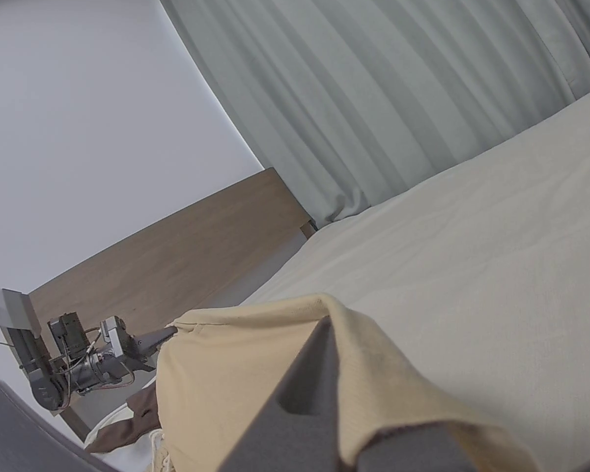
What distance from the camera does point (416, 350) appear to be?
0.279 metres

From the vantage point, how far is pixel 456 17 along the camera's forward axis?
54.6 cm

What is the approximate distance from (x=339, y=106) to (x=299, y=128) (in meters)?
0.256

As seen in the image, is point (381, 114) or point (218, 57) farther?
point (218, 57)

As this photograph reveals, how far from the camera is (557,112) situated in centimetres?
50.6

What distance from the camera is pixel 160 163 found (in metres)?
1.224

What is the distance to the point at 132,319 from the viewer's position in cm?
91.4

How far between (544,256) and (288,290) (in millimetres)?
716

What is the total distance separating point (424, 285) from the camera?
0.380 metres

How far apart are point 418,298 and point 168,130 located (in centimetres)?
143.4

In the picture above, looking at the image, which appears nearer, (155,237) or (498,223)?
(498,223)

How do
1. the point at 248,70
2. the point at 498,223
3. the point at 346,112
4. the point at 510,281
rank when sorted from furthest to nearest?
the point at 248,70 > the point at 346,112 > the point at 498,223 > the point at 510,281

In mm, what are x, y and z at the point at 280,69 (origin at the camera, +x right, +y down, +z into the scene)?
(-100, -803, 1084)

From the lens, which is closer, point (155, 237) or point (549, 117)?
point (549, 117)

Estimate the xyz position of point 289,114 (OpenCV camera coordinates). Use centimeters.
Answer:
(-4.6, -61.7, 121.6)

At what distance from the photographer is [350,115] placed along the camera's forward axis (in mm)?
1043

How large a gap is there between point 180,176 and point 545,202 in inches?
55.98

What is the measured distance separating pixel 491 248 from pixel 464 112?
0.696 m

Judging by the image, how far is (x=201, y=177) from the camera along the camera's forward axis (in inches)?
52.02

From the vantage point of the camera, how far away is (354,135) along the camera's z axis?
1.092 meters

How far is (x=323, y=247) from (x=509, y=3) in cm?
115.6

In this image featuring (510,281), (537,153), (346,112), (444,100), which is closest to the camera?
(510,281)

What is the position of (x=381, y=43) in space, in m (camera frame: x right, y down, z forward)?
(0.309, -0.718, 0.746)
